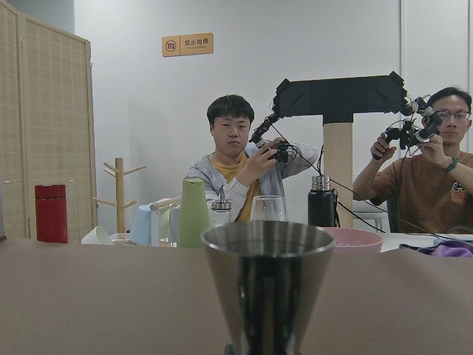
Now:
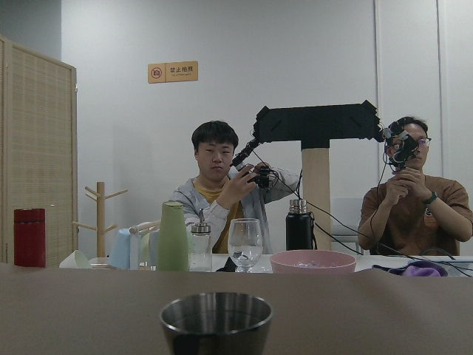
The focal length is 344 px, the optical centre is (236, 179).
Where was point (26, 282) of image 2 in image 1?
[51, 258]
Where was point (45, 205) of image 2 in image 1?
[64, 181]
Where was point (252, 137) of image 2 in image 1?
[271, 112]
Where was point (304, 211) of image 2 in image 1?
[327, 188]
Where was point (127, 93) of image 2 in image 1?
[142, 67]
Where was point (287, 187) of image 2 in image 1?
[305, 161]
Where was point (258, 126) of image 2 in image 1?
[278, 99]
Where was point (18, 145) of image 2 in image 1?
[36, 121]
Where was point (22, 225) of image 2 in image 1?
[43, 201]
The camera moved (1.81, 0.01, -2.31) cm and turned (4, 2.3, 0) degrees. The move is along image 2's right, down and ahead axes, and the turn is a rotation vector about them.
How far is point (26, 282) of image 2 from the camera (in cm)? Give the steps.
In image 1: (51, 258)
Lens distortion: small
Corrected for the turn = (51, 258) rotated by (-4, -2.3, 0) degrees = (29, 286)
Shift in y = 286 - 282 = 4 px, too small to triangulate
Depth by eye ~ 61.4 cm
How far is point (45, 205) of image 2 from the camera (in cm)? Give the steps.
In image 1: (64, 181)
Lens distortion: small
Corrected for the turn = (64, 181) rotated by (-4, -2.3, 0) degrees = (46, 205)
Shift in x = 46 - 45 = 1 px, too small to triangulate
Depth by eye ~ 172.5 cm
